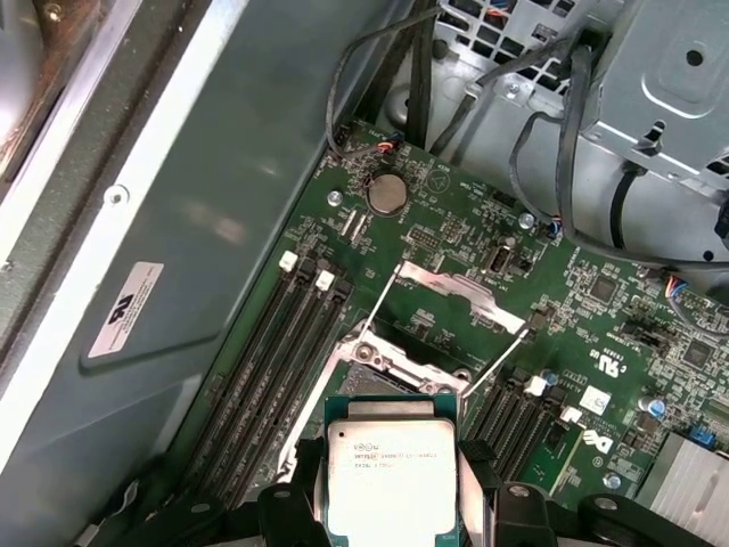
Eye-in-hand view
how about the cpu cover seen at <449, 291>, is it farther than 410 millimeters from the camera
No

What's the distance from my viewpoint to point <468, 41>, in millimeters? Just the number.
237

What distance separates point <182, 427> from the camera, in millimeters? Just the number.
239

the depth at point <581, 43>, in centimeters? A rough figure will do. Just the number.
18

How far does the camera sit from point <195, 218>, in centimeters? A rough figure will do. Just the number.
14

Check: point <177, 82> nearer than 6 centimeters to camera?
No

